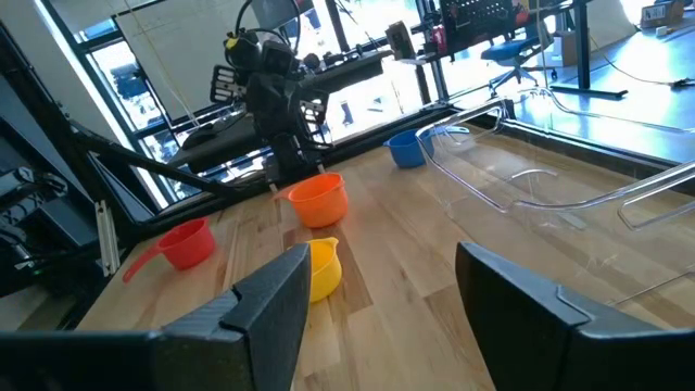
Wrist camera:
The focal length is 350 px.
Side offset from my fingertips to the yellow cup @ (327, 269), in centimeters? 3.9 cm to the left, more or less.
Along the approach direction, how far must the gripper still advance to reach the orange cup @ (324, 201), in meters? 0.370 m.
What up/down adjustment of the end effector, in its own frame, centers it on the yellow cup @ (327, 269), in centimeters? You'd move 14.4 cm down.
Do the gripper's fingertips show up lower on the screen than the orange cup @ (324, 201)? Yes.
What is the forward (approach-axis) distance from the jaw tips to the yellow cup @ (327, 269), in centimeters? About 22.1 cm, forward only.
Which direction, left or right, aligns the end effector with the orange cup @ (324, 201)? Left, that's it.
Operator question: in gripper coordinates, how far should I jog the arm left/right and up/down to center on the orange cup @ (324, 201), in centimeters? It's 5.4 cm to the left and 12.6 cm down in the gripper's frame.
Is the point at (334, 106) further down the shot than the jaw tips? No.
